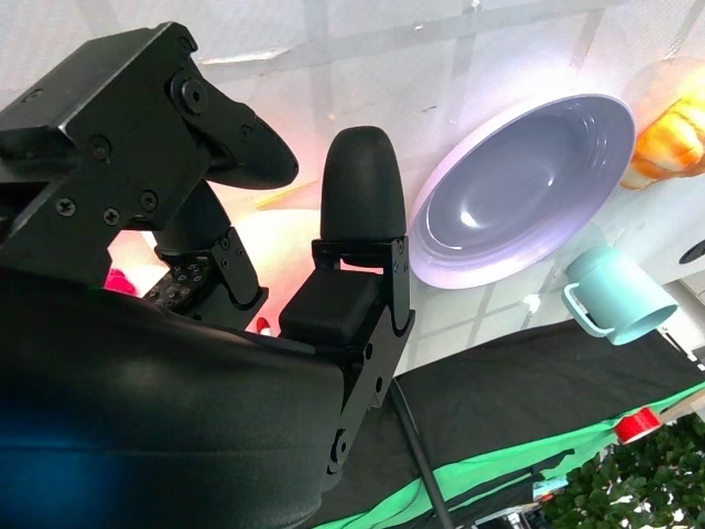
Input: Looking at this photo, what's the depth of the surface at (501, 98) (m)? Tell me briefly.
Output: The camera sees the surface at (501, 98) at a depth of 0.295 m.
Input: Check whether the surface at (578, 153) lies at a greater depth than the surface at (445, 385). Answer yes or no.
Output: no
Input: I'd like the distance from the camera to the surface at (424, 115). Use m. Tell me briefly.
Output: Relative to the camera, the surface at (424, 115) sits at a depth of 0.281 m.
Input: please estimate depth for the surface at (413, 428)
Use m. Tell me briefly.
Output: Relative to the camera, the surface at (413, 428) sits at a depth of 0.795 m.
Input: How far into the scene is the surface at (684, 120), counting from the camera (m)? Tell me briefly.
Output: The camera sees the surface at (684, 120) at a depth of 0.344 m.
